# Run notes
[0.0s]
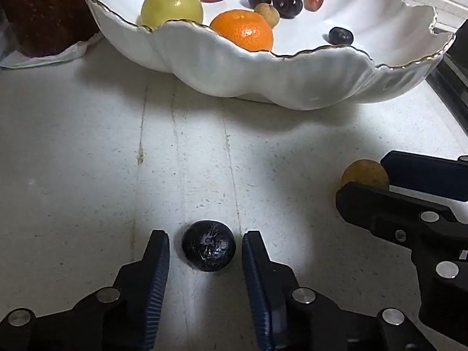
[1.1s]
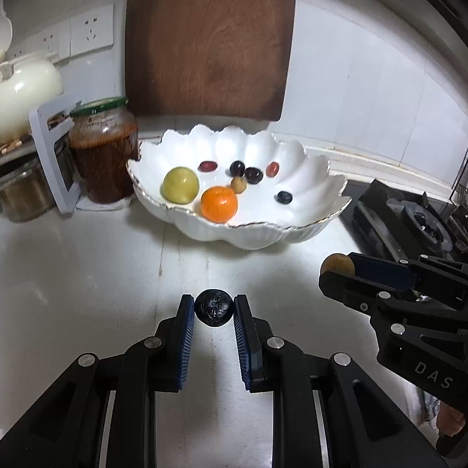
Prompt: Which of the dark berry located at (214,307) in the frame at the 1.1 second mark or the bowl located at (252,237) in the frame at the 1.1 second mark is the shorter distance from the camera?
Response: the dark berry

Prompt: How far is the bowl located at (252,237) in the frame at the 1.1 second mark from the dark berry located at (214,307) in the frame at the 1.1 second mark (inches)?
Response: 3.4 inches

